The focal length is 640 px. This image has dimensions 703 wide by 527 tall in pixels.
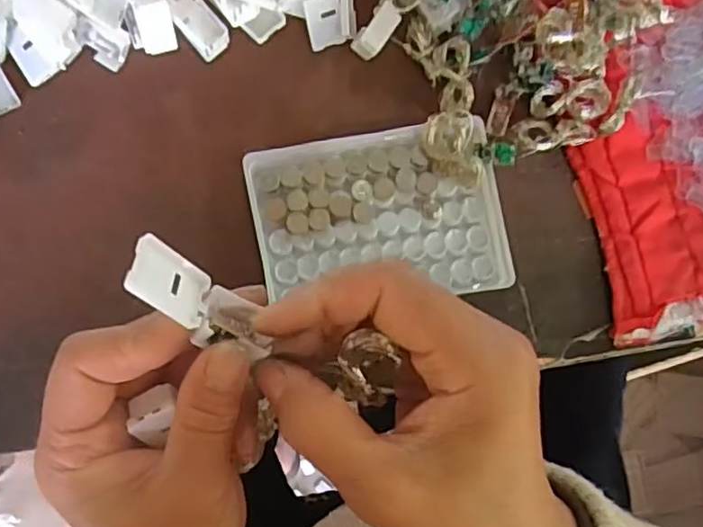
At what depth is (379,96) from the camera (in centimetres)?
37.0

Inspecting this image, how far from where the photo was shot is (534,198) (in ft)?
1.201

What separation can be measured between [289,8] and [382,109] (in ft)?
0.230

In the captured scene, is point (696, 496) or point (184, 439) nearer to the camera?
point (184, 439)

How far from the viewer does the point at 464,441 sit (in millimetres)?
188

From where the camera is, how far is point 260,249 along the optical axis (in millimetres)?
337

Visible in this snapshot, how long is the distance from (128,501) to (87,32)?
0.256 meters

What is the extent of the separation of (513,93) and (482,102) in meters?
0.017

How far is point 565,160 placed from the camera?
0.372m

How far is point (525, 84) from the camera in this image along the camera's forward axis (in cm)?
36.6

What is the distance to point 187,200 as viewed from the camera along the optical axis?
0.349 metres

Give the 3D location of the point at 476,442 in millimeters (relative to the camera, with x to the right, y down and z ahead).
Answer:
(37, 54, 189)

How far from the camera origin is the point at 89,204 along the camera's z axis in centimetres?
34.6

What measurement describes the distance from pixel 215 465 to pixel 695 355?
0.501m

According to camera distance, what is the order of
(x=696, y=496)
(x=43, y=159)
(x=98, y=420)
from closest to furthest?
1. (x=98, y=420)
2. (x=43, y=159)
3. (x=696, y=496)

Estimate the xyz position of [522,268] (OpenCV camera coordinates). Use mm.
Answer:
(90, 5, 356)

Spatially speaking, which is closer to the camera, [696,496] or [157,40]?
[157,40]

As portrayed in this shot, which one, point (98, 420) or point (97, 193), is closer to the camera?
point (98, 420)

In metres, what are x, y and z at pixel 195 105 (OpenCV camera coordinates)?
(-0.085, -0.083, 0.355)

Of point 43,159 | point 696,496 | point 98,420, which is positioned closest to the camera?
point 98,420

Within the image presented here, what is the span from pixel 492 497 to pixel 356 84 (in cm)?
24.9

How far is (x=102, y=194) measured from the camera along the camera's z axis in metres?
0.348

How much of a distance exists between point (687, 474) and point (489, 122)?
85.5 centimetres
